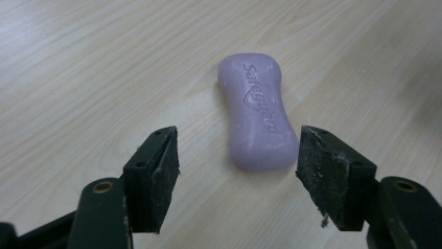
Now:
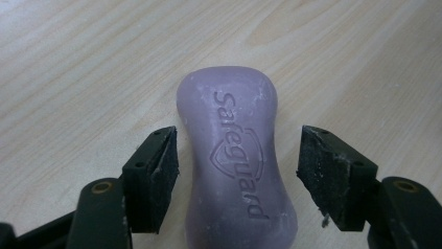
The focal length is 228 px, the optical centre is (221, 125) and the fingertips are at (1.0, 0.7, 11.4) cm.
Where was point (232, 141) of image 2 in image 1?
[256, 91]
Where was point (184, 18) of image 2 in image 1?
[215, 29]
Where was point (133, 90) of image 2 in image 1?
[185, 72]
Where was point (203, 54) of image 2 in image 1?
[229, 51]
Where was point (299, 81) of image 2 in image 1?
[295, 67]
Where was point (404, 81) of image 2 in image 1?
[369, 68]
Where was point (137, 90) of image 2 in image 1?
[188, 72]
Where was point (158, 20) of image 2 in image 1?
[198, 30]
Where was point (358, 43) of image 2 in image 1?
[335, 44]
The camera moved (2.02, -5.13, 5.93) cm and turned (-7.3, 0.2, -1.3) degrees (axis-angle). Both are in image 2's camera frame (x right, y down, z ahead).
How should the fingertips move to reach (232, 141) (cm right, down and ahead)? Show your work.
Same point in image 1: (256, 91)
Lens distortion: small
With the camera's turn undone = (256, 91) rotated by (7.3, -0.2, 1.3) degrees = (257, 61)
Shift in y = 61 - 141 = -80 px
Pixels from centre = 61 - 125 = -64 px
Depth = (focal length · move down - pixels from centre · move ahead) / shift = (228 · (-5.13) - (-64) · 5.93) / (-80) = (-1169.64 - (-379.52)) / (-80) = -790.12 / (-80) = 9.9 cm
Right of the camera = (x - centre x) · depth / focal length = (232 - 221) · 9.9 / 228 = 0.5 cm
Down from the camera = (y - centre y) · depth / focal length = (141 - 125) · 9.9 / 228 = 0.7 cm
Offset = (right, down, depth) - fingertips = (0.5, 0.7, 9.9) - (1.0, 0.7, 11.4) = (-0.5, 0.0, -1.5) cm
Between the fingers? yes
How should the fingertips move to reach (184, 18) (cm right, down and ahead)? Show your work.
Same point in image 1: (215, 29)
Lens distortion: small
With the camera's turn undone = (215, 29) rotated by (7.3, -0.2, 1.3) degrees = (216, -7)
Shift in x = 216 - 184 = 32 px
Pixels from centre = 216 - 221 = -5 px
Depth = (focal length · move right - pixels from centre · move ahead) / shift = (228 · 2.02 - (-5) · 5.93) / 32 = (460.56 - (-29.65)) / 32 = 490.21 / 32 = 15.3 cm
Right of the camera = (x - centre x) · depth / focal length = (184 - 221) · 15.3 / 228 = -2.5 cm
Down from the camera = (y - centre y) · depth / focal length = (18 - 125) · 15.3 / 228 = -7.2 cm
Offset = (right, down, depth) - fingertips = (-2.5, -7.2, 15.3) - (1.0, 0.7, 11.4) = (-3.5, -7.9, 3.9) cm
Between the fingers? no
